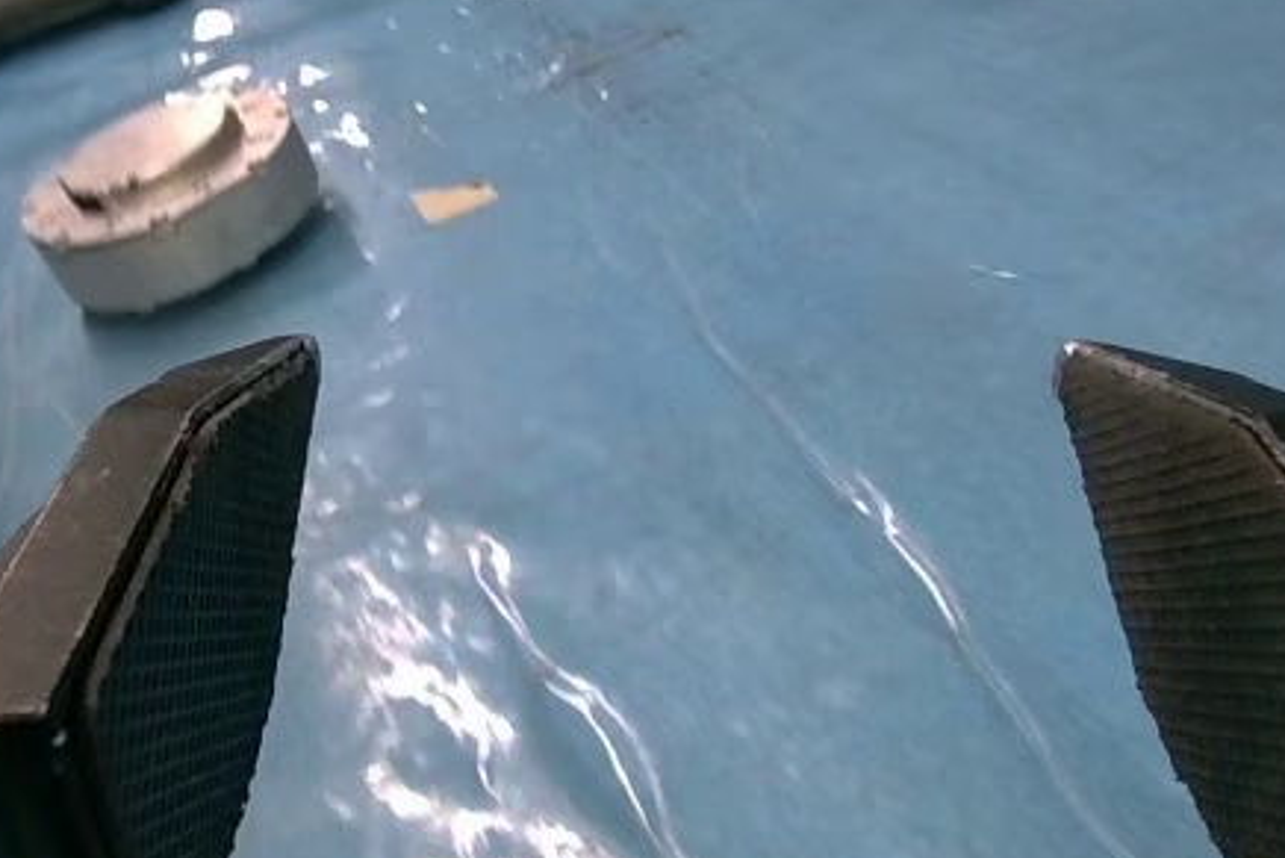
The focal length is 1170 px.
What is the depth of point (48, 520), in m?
0.070
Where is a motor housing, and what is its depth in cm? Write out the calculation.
Pixel: (172, 196)
Opposite edges: (47, 267), (299, 132)
Size in pixels = sqrt((299 - 47)**2 + (267 - 132)**2) = 286 px
Actual size ~ 8.3 cm
Depth = focal length * actual size / size in pixels = 1170 * 8.3 / 286 = 34.0 cm
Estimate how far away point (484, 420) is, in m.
0.269
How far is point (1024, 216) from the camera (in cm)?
26.3
